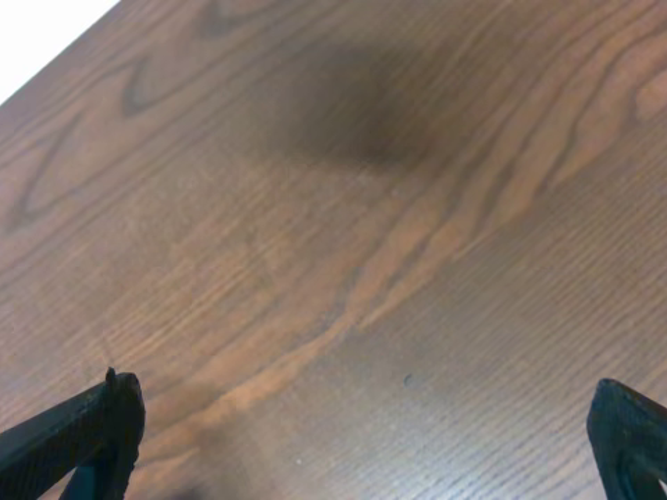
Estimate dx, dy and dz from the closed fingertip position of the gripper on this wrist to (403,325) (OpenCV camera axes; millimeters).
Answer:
(39, 15, 196)

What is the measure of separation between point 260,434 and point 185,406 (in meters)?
0.060

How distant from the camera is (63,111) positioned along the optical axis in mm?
398

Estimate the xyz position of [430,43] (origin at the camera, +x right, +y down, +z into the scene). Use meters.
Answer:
(0.069, -0.146, 0.313)

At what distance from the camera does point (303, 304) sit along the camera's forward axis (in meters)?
0.313

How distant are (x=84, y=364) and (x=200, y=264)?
0.399ft

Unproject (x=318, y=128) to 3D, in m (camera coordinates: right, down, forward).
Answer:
(-0.010, -0.088, 0.328)

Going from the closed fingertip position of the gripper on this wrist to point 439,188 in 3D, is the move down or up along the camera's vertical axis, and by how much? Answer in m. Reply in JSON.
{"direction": "up", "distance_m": 0.076}

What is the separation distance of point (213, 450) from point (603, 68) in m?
0.365

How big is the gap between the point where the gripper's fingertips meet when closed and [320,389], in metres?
0.215

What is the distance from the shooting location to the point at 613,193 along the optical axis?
265mm

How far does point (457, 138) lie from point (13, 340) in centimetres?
38.0

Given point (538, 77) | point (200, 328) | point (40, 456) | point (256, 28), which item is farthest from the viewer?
point (256, 28)

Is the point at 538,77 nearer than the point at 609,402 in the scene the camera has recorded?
No

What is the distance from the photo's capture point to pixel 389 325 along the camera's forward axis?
0.294 m

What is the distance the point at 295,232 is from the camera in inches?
12.68

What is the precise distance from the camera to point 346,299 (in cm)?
30.4

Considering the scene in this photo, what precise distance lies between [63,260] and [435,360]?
0.995 ft

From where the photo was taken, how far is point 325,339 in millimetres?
305

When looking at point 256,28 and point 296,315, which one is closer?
point 296,315

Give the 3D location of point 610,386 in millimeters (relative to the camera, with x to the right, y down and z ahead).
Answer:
(55, 27, 85)

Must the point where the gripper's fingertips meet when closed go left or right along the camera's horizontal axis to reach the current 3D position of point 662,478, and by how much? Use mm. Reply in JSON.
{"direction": "right", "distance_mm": 47}

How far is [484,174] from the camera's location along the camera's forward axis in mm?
289

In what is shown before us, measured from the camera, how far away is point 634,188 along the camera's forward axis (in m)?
0.262

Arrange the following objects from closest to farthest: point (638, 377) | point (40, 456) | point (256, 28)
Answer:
point (40, 456) < point (638, 377) < point (256, 28)

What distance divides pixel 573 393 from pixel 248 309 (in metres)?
0.217

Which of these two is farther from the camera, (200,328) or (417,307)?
(200,328)
